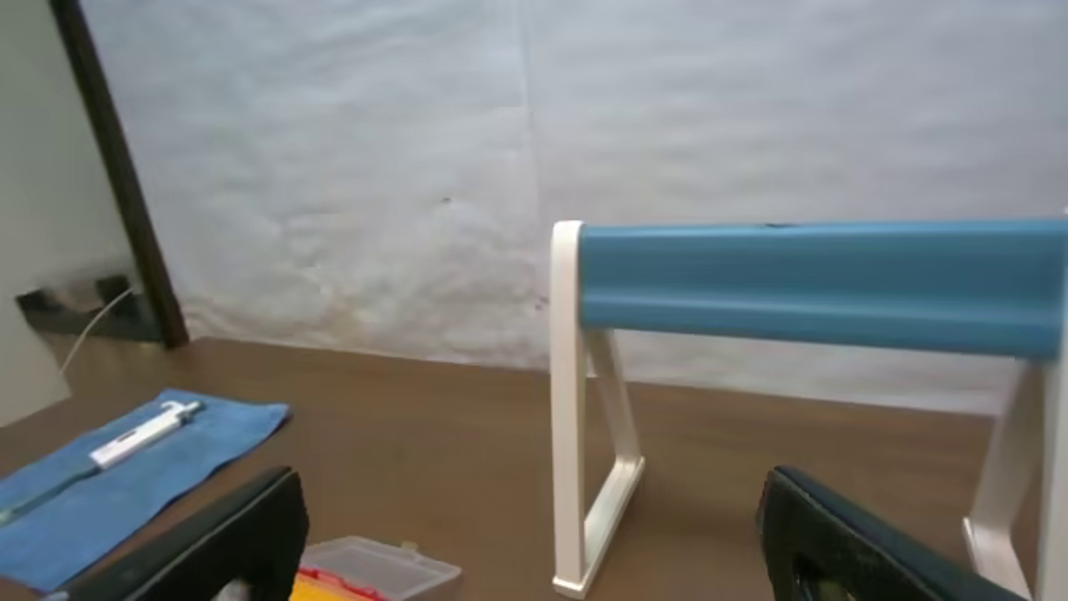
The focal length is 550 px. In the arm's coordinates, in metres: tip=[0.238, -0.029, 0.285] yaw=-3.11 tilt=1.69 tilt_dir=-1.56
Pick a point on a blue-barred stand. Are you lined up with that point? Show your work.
Blue-barred stand: pixel (820, 287)
Where the gripper would land if it went straight down: below the picture
Gap right in the picture ≈ 0.158 m
Gap up in the picture ≈ 0.219 m
Picture right, in the arm's axes = (cos(yaw), sin(yaw)) = (cos(-3.11), sin(-3.11)) = (-1.000, -0.032)
Picture up, in the arm's axes = (-sin(yaw), cos(yaw)) = (0.032, -1.000)
Move = gap right × picture right + gap up × picture up = 0.158 × (-1.000, -0.032) + 0.219 × (0.032, -1.000) = (-0.151, -0.224) m
Target = tip + move = (0.238, -0.029) + (-0.151, -0.224) = (0.087, -0.253) m
Distance to move = √((-0.151)² + (-0.224)²) = 0.270 m
Lined up (within 0.02 m)? 0.270 ≥ 0.02, so no
